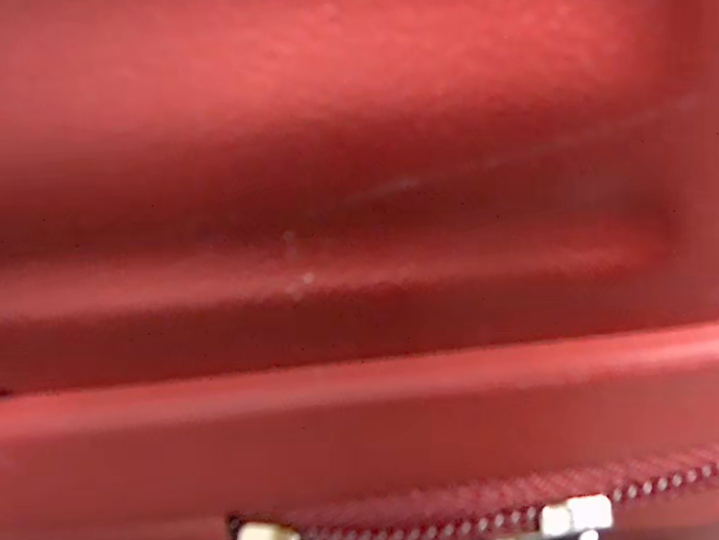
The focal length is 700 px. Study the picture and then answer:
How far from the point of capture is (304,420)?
0.268 ft

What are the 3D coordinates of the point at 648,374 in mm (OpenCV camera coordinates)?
(30, 10, 70)

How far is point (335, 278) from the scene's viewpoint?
0.239 ft

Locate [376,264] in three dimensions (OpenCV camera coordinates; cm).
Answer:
(0.2, -0.1, 7.1)

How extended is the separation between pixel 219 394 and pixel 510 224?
36 millimetres

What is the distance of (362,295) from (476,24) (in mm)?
29

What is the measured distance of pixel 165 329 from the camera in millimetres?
80

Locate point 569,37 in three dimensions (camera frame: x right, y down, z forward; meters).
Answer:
(0.017, -0.018, 0.054)

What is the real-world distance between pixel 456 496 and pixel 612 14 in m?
0.06

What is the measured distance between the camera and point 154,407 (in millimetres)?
85

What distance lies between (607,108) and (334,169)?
0.082 ft

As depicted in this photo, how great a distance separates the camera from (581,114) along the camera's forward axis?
5.7cm

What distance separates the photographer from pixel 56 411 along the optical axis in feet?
0.29

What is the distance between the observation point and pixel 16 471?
0.302 feet

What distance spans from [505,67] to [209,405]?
0.156ft

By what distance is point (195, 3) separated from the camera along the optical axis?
0.189 feet

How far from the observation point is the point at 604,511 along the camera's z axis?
0.08 meters
